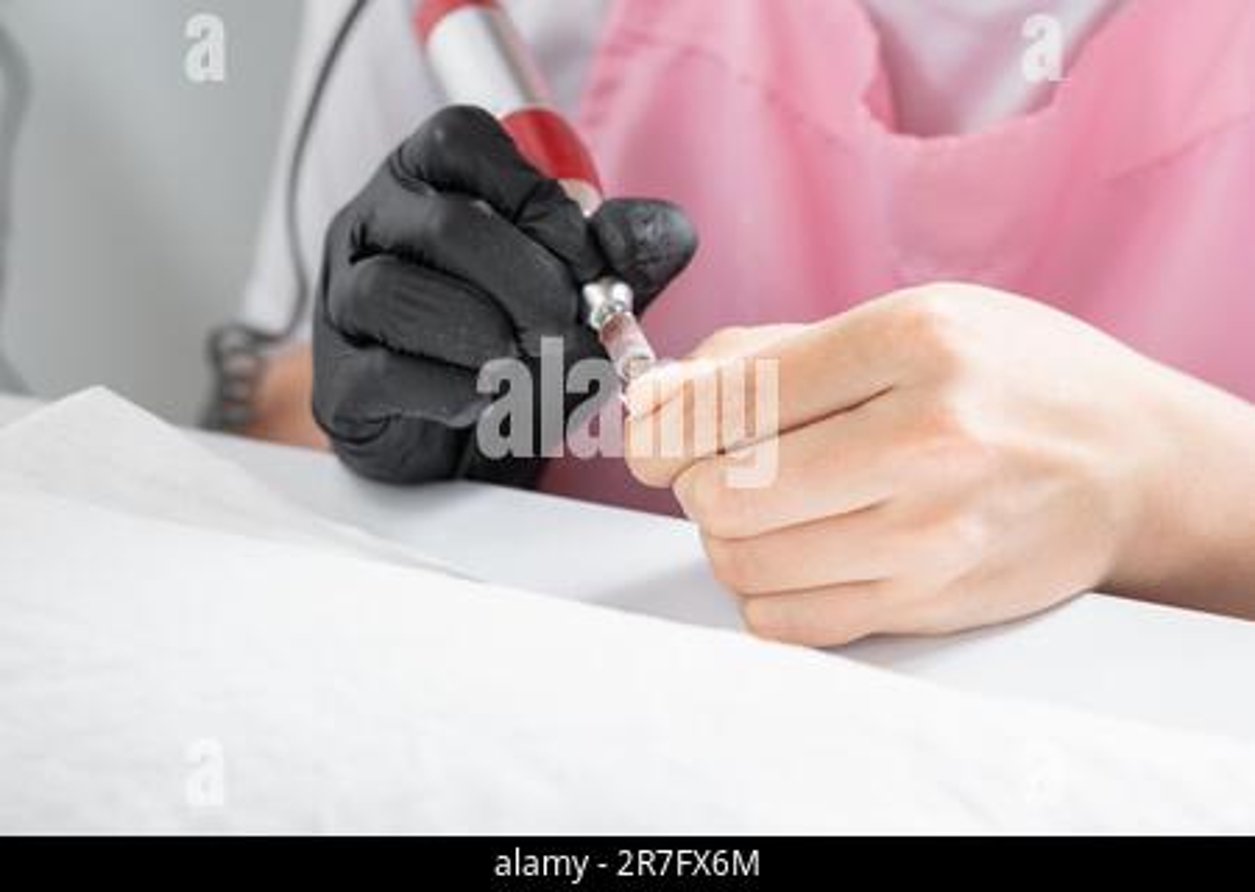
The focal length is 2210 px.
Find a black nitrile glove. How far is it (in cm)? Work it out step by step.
Location: (461, 294)
Opposite edges: (327, 433), (561, 190)
Size in the image = √((561 − 327)² + (433 − 190)²) = 337 px
True size ≈ 8.5 cm
Distance from the camera = focal length × true size / size in the image = 2210 × 8.5 / 337 = 55.7 cm
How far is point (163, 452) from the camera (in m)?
0.523
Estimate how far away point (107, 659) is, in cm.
39.9
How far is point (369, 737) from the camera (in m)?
0.381
